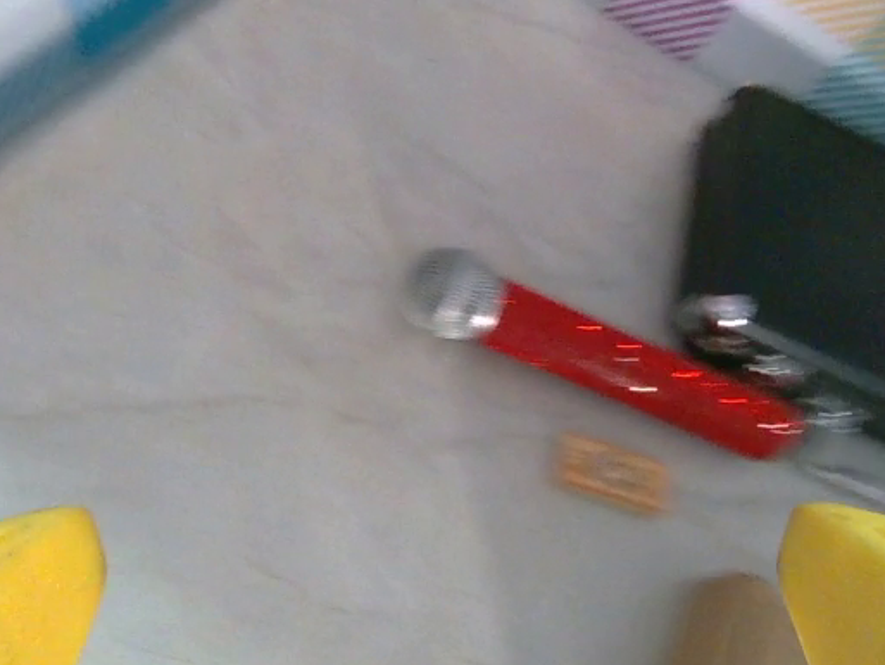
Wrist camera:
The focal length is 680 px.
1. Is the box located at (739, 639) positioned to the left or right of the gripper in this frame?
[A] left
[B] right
[B]
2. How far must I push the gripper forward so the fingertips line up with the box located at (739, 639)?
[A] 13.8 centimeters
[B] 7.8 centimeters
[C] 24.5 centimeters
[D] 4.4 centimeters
[A]
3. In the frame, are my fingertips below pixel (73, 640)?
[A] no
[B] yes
[A]
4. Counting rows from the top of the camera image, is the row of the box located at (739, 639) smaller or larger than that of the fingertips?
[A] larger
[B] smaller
[A]
